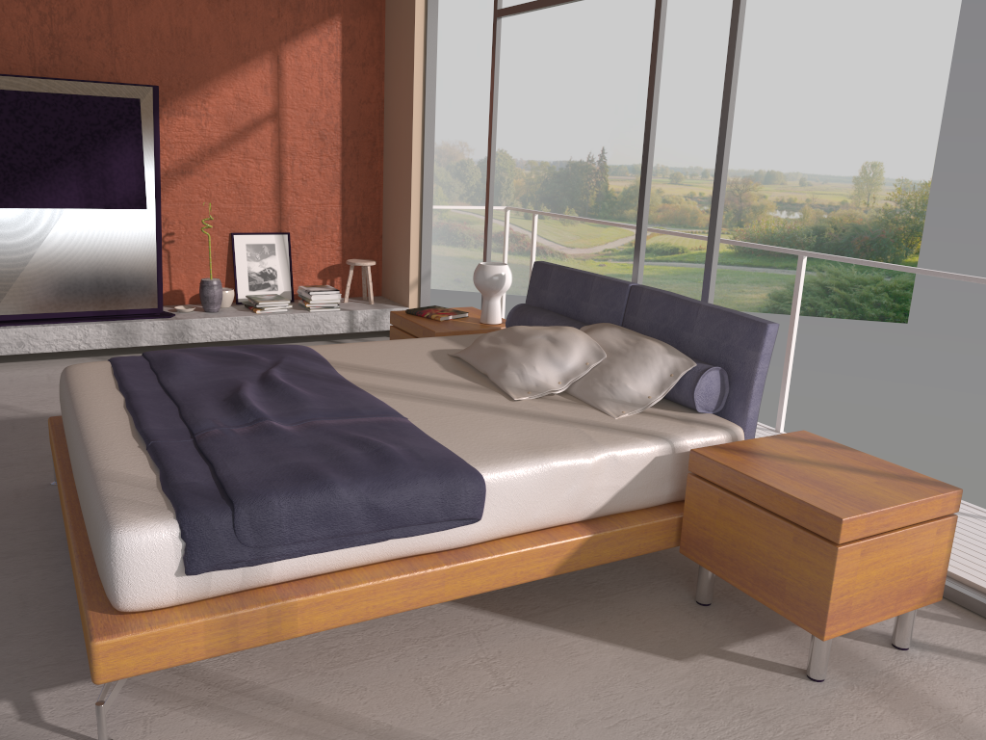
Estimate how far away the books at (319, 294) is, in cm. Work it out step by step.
Edge pixels: (297, 293), (341, 295)
Physical size ≈ 34.5 cm
Size in pixels = √((341 − 297)² + (295 − 293)²) = 44 px
Focal length ≈ 850 px
Depth = focal length × physical size ÷ size in pixels = 850 × 34.5 ÷ 44 = 666.5 cm
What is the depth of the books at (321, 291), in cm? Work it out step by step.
Edge pixels: (297, 291), (339, 291)
Physical size ≈ 33.1 cm
Size in pixels = 339 − 297 = 42 px
Depth = focal length × physical size ÷ size in pixels = 850 × 33.1 ÷ 42 = 669.9 cm
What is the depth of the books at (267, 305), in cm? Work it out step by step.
Edge pixels: (244, 305), (291, 306)
Physical size ≈ 36.6 cm
Size in pixels = √((291 − 244)² + (306 − 305)²) = 47 px
Depth = focal length × physical size ÷ size in pixels = 850 × 36.6 ÷ 47 = 661.9 cm
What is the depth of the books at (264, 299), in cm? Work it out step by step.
Edge pixels: (244, 301), (289, 298)
Physical size ≈ 33.9 cm
Size in pixels = √((289 − 244)² + (301 − 298)²) = 45 px
Depth = focal length × physical size ÷ size in pixels = 850 × 33.9 ÷ 45 = 640.3 cm
